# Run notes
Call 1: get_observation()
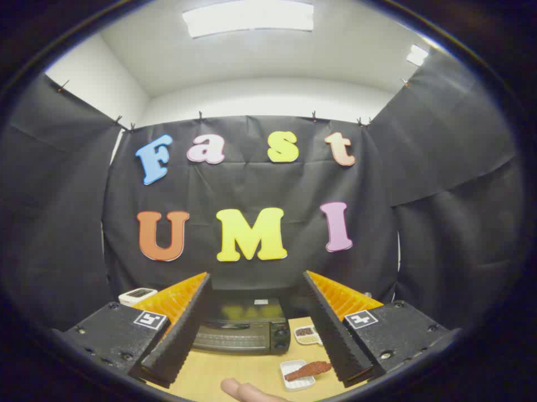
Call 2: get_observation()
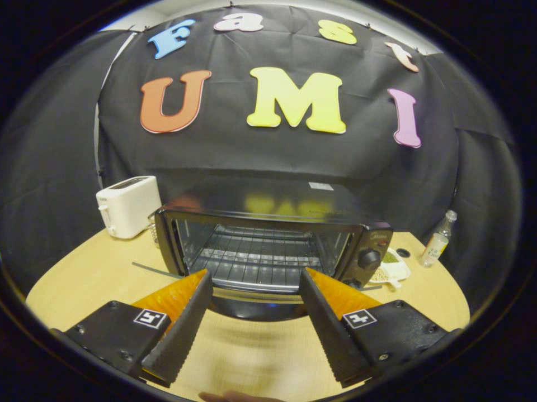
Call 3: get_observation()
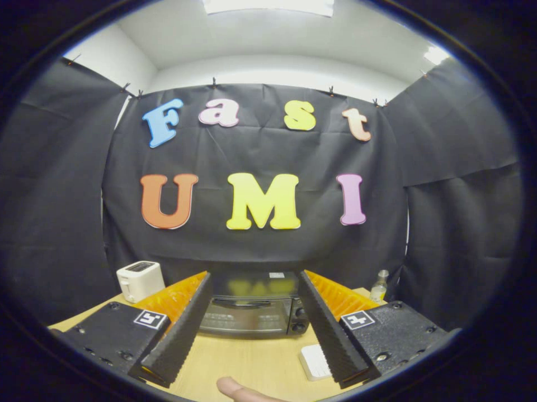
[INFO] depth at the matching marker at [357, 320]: 2.3 inches
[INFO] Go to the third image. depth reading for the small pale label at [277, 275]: 22.0 inches
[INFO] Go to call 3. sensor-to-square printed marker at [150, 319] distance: 2.1 inches
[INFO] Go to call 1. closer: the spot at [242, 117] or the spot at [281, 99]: the spot at [242, 117]
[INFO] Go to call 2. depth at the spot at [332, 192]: 13.1 inches
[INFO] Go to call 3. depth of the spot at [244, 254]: 31.2 inches
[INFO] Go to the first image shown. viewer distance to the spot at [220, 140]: 41.6 inches
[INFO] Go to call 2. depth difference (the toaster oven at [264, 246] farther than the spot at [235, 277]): 4.0 inches
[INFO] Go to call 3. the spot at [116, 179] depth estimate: 28.4 inches
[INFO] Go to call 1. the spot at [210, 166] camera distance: 39.2 inches
